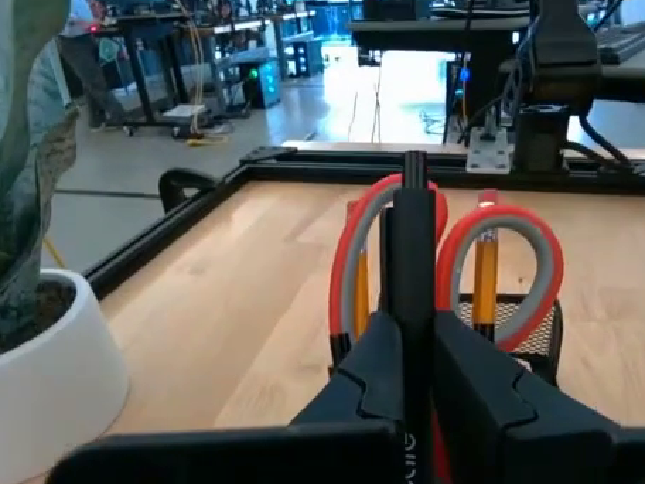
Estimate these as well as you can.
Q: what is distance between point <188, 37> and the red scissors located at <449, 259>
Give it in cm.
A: My estimate is 418.3 cm.
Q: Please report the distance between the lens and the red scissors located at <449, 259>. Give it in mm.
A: 132 mm.
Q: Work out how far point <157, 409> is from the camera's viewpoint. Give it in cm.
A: 28.0 cm, roughly.
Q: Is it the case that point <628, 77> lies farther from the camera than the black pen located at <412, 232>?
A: Yes
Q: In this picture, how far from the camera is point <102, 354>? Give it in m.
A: About 0.271 m.
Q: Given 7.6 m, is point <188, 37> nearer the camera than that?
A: Yes
